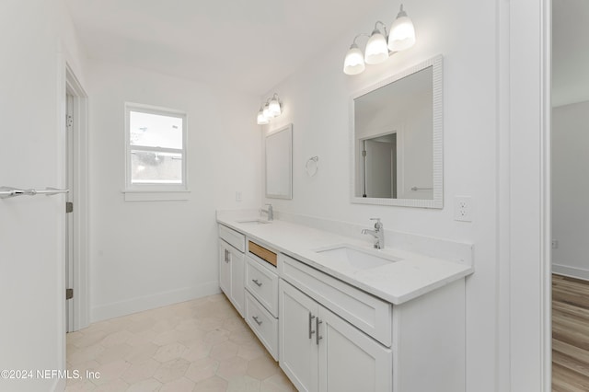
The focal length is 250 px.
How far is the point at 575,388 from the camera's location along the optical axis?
1.43 m

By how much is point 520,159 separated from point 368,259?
2.82 feet

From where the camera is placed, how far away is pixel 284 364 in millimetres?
1503

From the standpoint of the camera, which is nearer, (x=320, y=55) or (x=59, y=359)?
(x=59, y=359)

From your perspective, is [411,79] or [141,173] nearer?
[411,79]

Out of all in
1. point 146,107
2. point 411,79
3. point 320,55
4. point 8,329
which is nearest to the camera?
point 8,329

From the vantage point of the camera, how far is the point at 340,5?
5.35 feet

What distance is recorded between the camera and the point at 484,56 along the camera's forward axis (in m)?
1.15

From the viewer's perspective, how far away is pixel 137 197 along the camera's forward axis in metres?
2.48

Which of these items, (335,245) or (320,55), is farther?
(320,55)

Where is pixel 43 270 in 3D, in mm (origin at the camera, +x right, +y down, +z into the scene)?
(-1265, 374, 1278)

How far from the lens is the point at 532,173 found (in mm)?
1035

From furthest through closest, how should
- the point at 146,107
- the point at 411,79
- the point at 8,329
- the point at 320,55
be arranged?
the point at 146,107
the point at 320,55
the point at 411,79
the point at 8,329

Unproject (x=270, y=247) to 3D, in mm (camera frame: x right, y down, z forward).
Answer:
(-162, 339, 1683)

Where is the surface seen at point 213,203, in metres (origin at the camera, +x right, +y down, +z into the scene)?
(-0.91, 0.09, 2.88)

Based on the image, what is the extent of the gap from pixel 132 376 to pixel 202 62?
8.25 feet

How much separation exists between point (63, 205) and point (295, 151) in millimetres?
1790

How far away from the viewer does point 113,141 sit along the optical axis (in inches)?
93.3

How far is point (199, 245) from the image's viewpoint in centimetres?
280

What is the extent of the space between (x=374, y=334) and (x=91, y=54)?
2.99m

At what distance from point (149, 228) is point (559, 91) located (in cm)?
475

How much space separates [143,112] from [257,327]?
2.31 m

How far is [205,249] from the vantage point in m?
2.83
